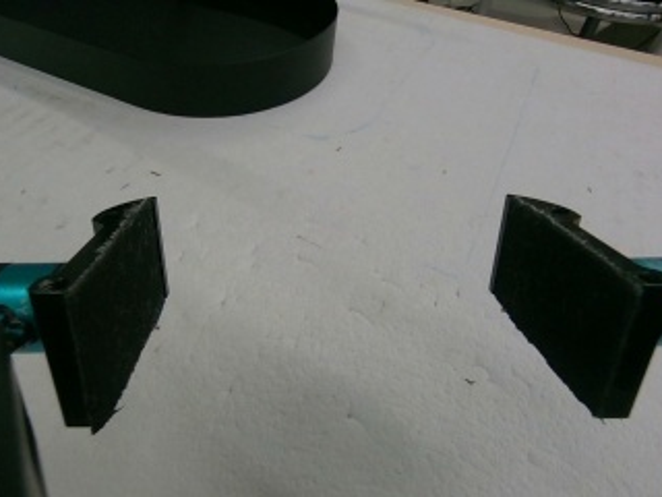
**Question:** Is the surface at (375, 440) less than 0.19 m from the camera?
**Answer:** Yes

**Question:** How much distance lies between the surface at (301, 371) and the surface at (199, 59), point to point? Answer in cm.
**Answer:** 22.2 cm

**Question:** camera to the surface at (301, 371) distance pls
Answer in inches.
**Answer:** 5.6 in

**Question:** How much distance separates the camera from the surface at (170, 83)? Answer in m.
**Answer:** 0.223 m

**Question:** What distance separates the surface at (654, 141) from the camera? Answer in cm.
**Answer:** 25.2 cm

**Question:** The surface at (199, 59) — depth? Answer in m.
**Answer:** 0.278 m

